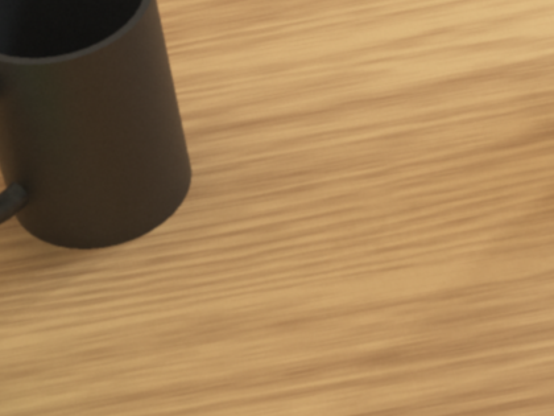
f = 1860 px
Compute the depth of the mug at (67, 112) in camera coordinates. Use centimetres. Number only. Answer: 63.8
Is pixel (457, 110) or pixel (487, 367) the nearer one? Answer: pixel (487, 367)
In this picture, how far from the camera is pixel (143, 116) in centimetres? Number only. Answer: 65.5
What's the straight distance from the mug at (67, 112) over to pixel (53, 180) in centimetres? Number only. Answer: 3.3
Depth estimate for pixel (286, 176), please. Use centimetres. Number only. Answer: 70.0
